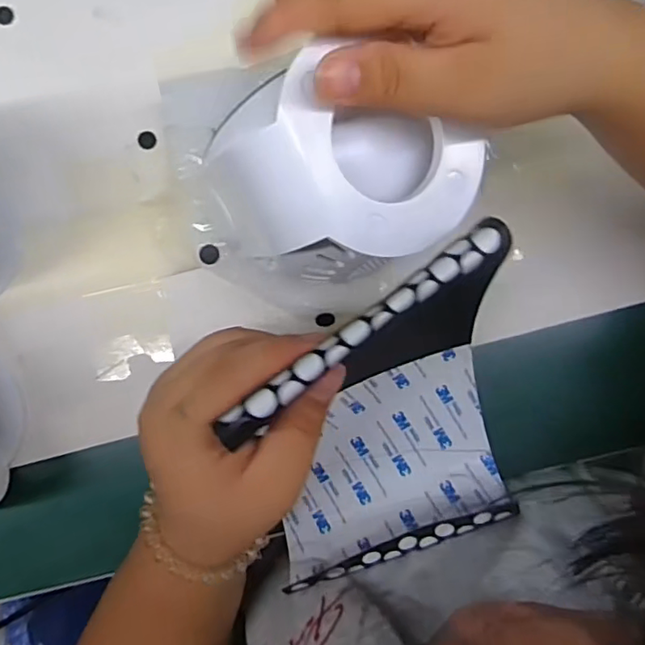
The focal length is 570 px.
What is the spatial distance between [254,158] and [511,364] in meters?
0.402

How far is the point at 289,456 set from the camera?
0.218 m

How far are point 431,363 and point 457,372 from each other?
0.019m

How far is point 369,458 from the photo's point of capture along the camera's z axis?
0.323 m

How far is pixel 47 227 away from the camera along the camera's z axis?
1.075ft

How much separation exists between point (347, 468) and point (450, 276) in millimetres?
162

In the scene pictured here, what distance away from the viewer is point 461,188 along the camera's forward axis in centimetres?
22.5

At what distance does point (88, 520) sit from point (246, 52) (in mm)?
279

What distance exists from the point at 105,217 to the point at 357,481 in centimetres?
21.0

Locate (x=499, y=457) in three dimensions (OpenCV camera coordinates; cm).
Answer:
(17.1, 13.0, 55.3)

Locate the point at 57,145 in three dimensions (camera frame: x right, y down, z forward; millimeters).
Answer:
(-152, -102, 329)

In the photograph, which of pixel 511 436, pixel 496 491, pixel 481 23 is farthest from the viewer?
pixel 511 436

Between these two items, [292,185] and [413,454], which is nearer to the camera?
[292,185]

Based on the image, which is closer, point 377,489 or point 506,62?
point 506,62

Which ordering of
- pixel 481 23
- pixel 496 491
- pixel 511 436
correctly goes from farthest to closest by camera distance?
pixel 511 436
pixel 496 491
pixel 481 23

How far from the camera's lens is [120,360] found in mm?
326

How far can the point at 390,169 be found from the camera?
234mm

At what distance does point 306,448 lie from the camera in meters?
0.220

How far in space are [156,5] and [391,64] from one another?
0.688ft

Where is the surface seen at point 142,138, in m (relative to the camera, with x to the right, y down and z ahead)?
(-0.102, -0.105, 0.325)

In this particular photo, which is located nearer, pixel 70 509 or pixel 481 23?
pixel 481 23

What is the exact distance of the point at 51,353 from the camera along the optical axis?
335mm

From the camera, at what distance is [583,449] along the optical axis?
0.513 meters
